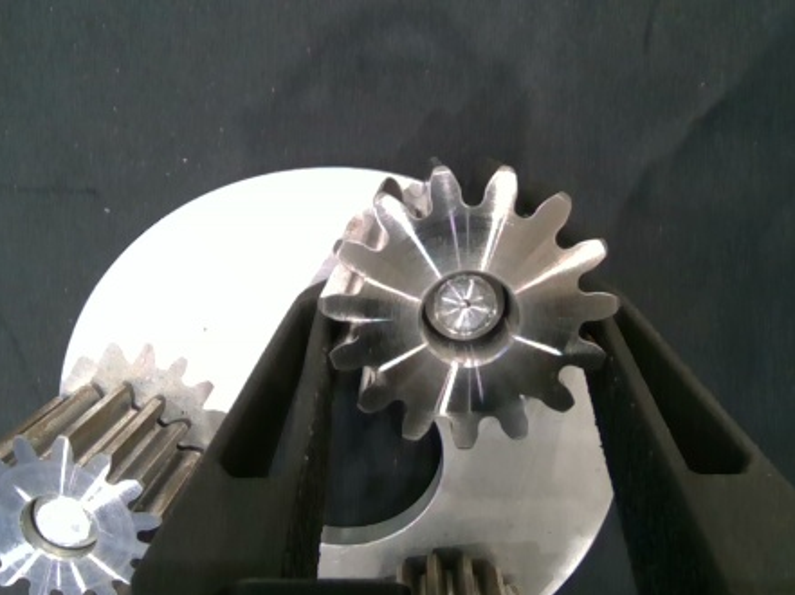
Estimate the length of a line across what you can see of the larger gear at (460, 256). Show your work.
Real size ≈ 4.4 cm
Endpoints: (442, 166), (492, 417)
Size in the image = √((492 - 442)² + (417 - 166)²) = 256 px
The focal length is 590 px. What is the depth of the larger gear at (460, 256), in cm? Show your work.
Distance from the camera = focal length × real size / size in the image = 590 × 4.4 / 256 = 10.1 cm
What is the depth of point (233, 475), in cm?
7.9
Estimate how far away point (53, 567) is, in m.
0.126
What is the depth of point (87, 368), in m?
0.136
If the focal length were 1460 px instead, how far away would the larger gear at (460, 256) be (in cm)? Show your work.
Distance from the camera = focal length × real size / size in the image = 1460 × 4.4 / 256 = 25.1 cm
